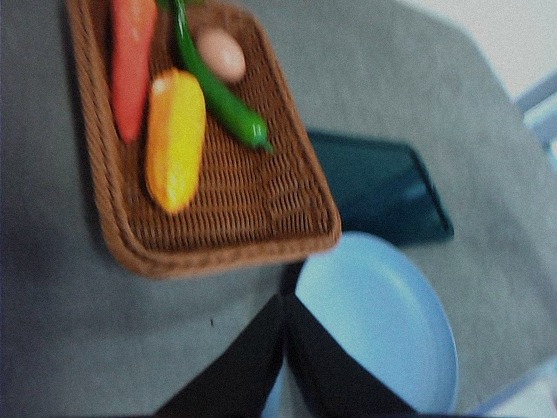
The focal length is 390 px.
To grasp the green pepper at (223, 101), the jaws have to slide left.
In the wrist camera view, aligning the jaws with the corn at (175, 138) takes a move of 8.6 centimetres left and 1.6 centimetres up.
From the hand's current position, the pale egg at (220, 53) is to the left.
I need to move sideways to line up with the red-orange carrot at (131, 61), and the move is 12.9 centimetres left.
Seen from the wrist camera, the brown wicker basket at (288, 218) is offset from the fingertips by 0.2 centimetres right.
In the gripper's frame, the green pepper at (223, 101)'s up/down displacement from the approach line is 3.5 centimetres up.
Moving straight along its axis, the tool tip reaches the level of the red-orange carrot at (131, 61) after 25.0 centimetres.
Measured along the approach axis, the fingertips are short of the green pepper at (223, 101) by 29.3 centimetres.
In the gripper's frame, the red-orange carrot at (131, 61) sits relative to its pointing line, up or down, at 7.1 centimetres up.
